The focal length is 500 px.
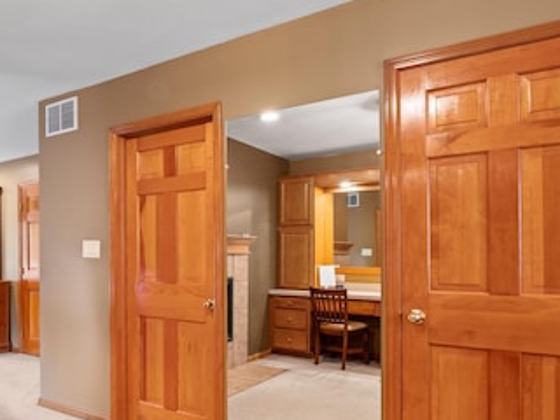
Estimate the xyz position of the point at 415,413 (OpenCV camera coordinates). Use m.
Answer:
(0.62, 0.96, 2.40)

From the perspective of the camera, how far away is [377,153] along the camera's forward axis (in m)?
2.66

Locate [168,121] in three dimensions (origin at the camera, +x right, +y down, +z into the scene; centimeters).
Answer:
(-73, -56, 319)

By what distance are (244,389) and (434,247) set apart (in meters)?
1.43

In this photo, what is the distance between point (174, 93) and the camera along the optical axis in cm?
321

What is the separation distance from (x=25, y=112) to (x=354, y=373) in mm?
3424

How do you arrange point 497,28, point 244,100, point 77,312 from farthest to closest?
point 77,312
point 244,100
point 497,28

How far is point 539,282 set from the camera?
2.28 metres

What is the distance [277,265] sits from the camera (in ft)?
10.9

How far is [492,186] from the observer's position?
2.37m

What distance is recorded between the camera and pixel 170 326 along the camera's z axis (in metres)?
3.18

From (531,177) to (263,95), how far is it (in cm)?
136

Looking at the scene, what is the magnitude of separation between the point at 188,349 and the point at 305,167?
1364 millimetres

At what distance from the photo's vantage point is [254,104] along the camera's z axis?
9.58ft

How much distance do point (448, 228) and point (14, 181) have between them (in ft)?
17.6

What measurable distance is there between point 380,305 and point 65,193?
2432 mm

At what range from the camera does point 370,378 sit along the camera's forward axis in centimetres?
276

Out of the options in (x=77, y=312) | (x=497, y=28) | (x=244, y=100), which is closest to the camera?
(x=497, y=28)

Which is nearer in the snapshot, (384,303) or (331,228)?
(384,303)

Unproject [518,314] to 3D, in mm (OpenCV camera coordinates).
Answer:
(976, 452, 2292)

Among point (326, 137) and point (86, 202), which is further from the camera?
point (86, 202)

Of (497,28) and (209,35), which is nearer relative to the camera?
(497,28)

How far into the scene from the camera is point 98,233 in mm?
3419
